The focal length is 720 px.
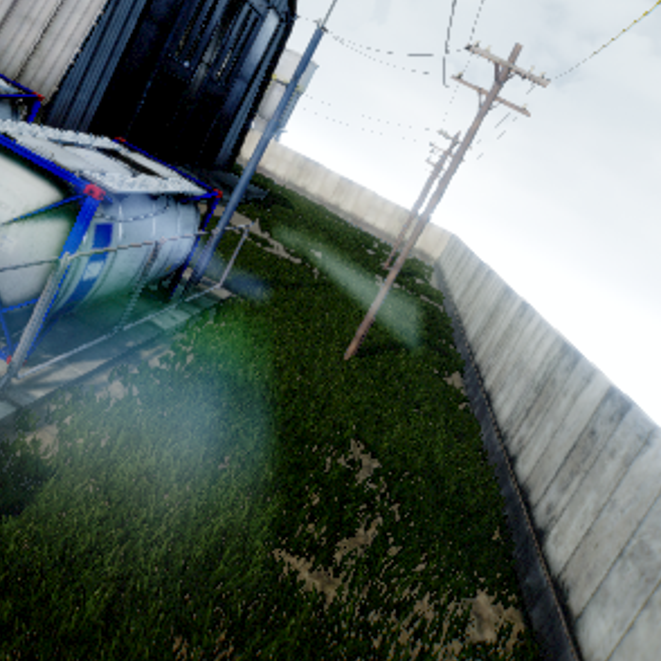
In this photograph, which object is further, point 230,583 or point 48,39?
point 48,39

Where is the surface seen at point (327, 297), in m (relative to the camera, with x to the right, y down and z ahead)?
(-0.23, -1.34, 27.46)

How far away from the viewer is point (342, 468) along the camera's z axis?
44.3ft

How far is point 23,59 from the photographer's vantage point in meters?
23.0

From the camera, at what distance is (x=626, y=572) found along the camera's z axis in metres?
10.2

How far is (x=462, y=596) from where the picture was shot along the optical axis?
11497mm

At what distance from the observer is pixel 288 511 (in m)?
10.8

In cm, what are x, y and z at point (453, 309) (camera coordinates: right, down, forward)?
(652, -134, 4005)

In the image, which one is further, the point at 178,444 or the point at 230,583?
the point at 178,444

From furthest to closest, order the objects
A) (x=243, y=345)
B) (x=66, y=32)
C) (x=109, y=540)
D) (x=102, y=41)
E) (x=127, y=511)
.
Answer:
(x=102, y=41), (x=66, y=32), (x=243, y=345), (x=127, y=511), (x=109, y=540)

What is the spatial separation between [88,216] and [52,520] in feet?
14.2

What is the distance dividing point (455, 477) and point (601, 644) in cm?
602

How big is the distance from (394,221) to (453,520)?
56548 millimetres

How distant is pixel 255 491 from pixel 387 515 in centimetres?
264

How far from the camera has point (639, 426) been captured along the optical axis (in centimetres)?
1197

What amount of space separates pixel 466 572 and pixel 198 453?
16.5ft

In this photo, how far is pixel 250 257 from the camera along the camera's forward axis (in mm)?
27769

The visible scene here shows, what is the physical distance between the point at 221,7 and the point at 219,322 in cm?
2186

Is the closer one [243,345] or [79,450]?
[79,450]

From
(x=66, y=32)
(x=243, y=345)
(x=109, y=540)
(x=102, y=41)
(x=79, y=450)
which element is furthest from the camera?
(x=102, y=41)

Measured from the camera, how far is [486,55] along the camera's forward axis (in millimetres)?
18803

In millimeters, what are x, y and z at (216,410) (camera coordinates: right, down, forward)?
(-2106, 1397, 13114)

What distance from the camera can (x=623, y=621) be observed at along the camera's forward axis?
383 inches
